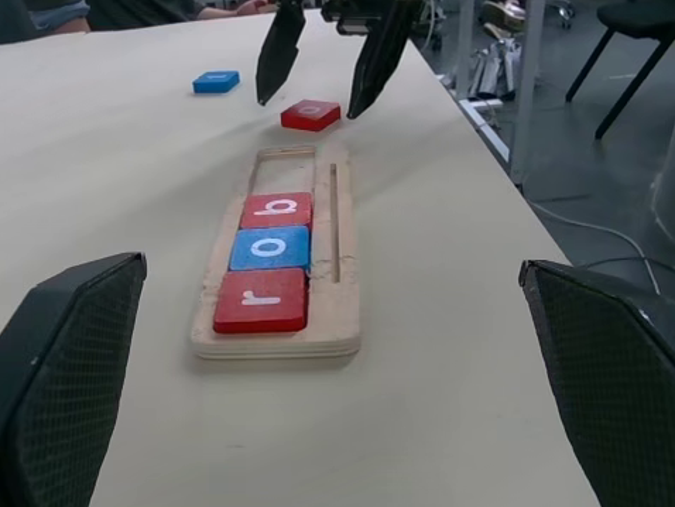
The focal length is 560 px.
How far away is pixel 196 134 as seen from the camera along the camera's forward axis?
1.202 ft

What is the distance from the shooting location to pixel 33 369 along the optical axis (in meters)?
0.061

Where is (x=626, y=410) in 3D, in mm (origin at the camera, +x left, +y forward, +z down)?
(-37, 76, 20)

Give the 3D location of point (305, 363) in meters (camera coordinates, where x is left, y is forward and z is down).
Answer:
(0.011, 0.186, 0.036)

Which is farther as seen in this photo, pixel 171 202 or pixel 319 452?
pixel 171 202

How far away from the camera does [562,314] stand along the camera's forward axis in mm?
92

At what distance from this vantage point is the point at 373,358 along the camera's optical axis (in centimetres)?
18.7

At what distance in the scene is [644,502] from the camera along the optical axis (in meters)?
0.073

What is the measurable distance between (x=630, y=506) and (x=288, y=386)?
0.116 metres

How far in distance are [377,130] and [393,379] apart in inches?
8.11

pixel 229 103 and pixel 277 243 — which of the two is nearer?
pixel 277 243

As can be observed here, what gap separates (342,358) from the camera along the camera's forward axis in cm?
18.8

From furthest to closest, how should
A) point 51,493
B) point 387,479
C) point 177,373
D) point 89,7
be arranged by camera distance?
1. point 89,7
2. point 177,373
3. point 387,479
4. point 51,493

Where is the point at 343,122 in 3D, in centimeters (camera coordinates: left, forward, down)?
(-0.4, 36.8, -8.7)

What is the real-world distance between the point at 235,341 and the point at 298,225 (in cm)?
6.9

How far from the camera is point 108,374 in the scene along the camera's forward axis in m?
0.080

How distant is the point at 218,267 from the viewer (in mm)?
223

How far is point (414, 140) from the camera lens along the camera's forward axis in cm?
33.5

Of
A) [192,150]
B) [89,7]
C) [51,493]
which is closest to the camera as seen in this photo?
[51,493]

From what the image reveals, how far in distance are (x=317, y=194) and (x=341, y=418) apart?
132 mm

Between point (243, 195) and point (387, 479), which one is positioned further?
point (243, 195)

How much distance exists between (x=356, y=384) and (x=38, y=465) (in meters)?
0.124
